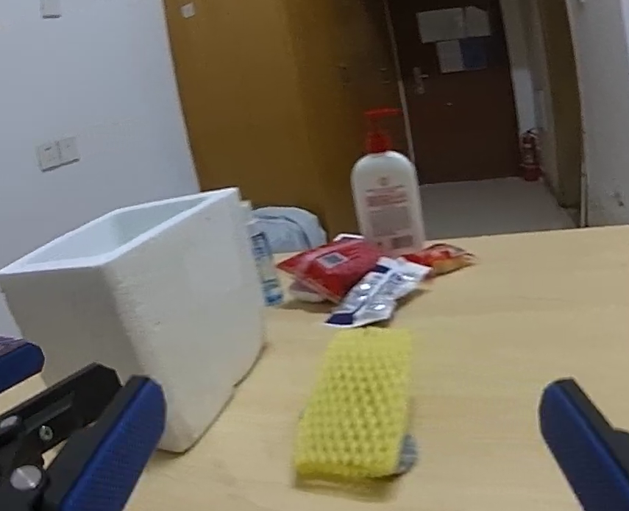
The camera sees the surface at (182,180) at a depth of 194.6 centimetres.
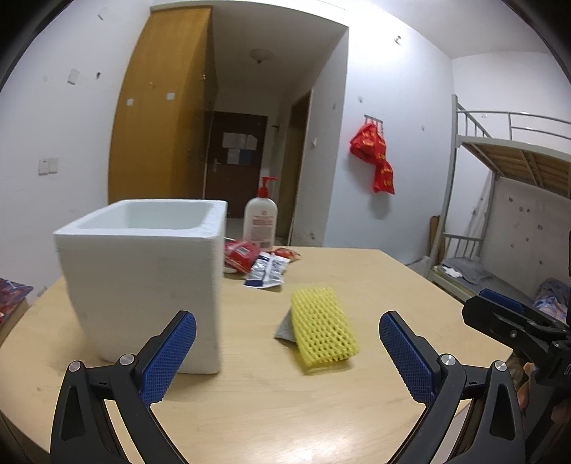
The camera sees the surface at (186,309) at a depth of 17.0 centimetres.
